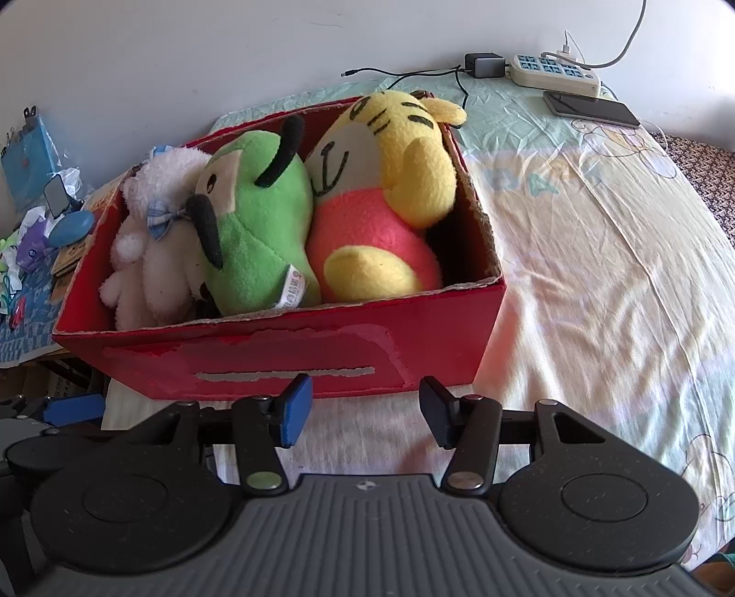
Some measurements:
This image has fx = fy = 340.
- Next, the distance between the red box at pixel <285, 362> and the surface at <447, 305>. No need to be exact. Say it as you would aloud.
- Ten centimetres
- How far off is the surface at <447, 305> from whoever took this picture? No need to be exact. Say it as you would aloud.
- Fifteen centimetres
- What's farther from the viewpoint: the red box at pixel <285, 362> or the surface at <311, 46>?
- The surface at <311, 46>
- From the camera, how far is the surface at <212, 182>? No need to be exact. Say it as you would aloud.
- Seventeen centimetres
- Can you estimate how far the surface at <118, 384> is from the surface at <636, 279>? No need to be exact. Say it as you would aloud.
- Fifty-five centimetres
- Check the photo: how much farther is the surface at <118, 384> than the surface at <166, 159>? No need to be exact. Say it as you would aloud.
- Ten centimetres
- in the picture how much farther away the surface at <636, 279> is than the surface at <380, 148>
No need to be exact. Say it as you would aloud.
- Eight centimetres
